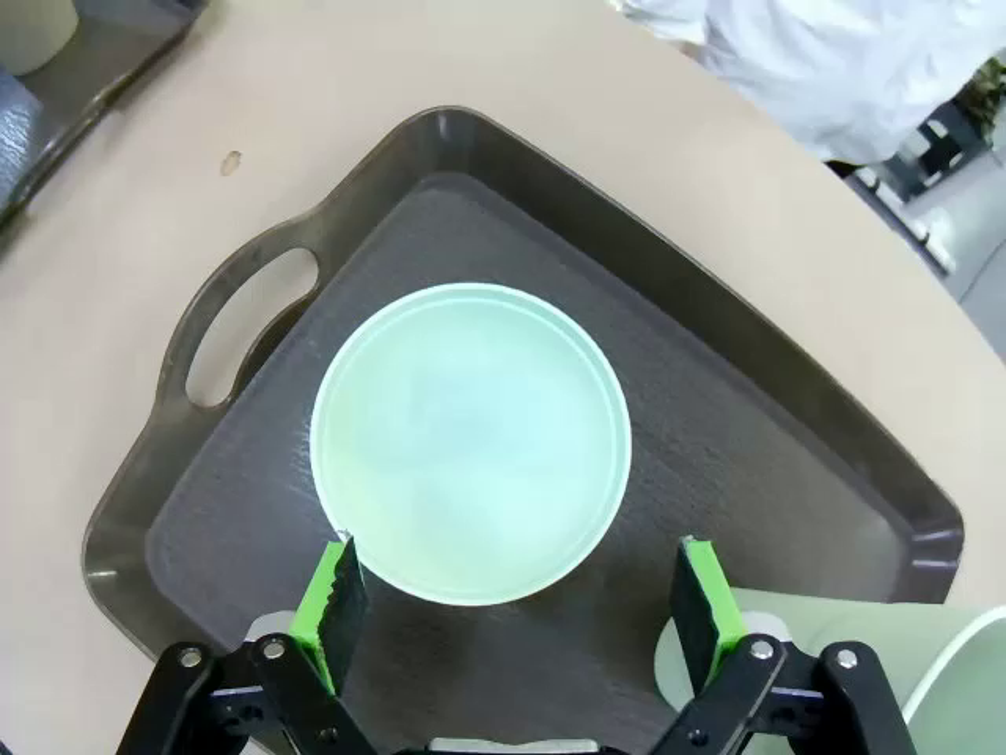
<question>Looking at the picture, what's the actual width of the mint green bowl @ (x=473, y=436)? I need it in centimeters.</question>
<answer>~11.1 centimeters</answer>
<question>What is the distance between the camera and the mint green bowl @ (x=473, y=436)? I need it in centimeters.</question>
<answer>~21.7 centimeters</answer>
